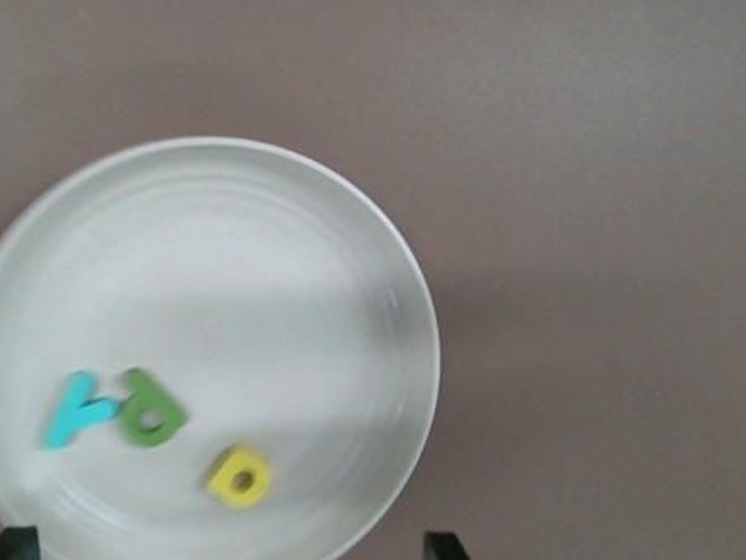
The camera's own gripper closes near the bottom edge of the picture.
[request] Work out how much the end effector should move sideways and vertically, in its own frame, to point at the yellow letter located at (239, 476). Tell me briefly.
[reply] Go 0.7 cm left and 3.3 cm down.
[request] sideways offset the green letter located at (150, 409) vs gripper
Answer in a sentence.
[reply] With respect to the gripper tips, the lateral displacement of the green letter located at (150, 409) is 4.4 cm left.
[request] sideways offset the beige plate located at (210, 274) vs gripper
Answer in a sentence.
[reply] With respect to the gripper tips, the lateral displacement of the beige plate is 1.8 cm left.
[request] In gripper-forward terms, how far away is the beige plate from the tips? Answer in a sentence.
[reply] Looking down the gripper's axis, the fingertips are behind the beige plate by 12.4 cm.
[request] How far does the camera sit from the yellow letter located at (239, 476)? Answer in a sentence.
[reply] The yellow letter located at (239, 476) has a depth from the camera of 29.9 cm.
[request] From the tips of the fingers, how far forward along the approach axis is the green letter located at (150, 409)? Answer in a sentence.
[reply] The fingertips would come level with the green letter located at (150, 409) after a forward move of 12.1 cm.
